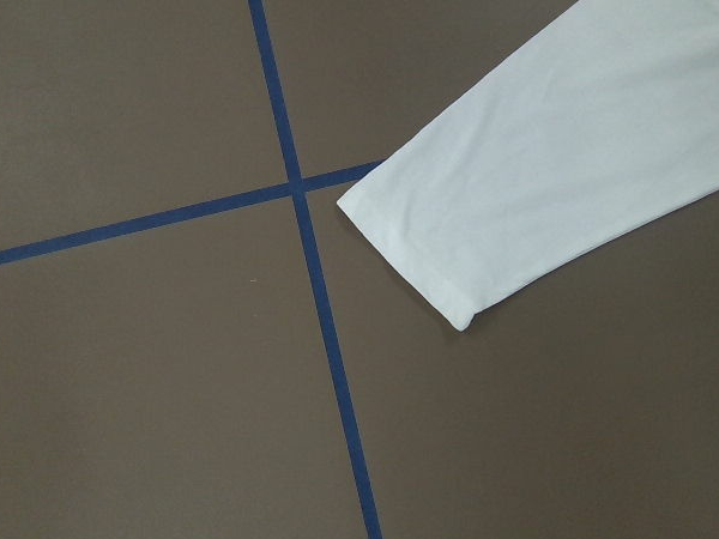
I need to know: is pixel [692, 392] over 89 cm from the camera?

no

Distance of pixel [179, 432] from the lens?

40.1 cm

How far back from the lens is pixel [714, 64]?

39.4 cm

How far into the scene is pixel [227, 2], counting from the camera?

41.7 cm

Let me know the depth of pixel [519, 484].

38.6 cm

